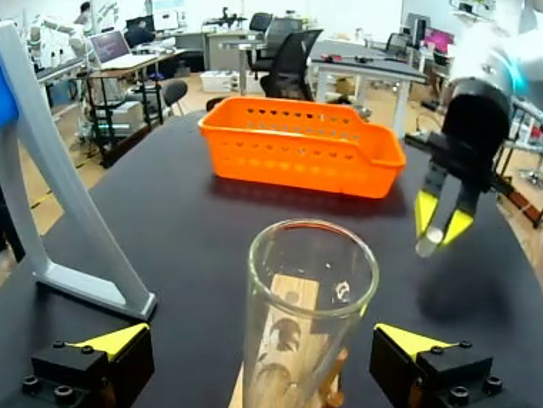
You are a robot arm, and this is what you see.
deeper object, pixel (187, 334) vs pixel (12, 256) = pixel (12, 256)
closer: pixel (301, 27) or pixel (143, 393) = pixel (143, 393)
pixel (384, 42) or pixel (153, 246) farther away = pixel (384, 42)
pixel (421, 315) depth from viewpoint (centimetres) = 26.6
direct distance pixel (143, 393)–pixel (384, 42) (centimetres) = 538.5
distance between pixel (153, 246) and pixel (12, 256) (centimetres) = 164.5
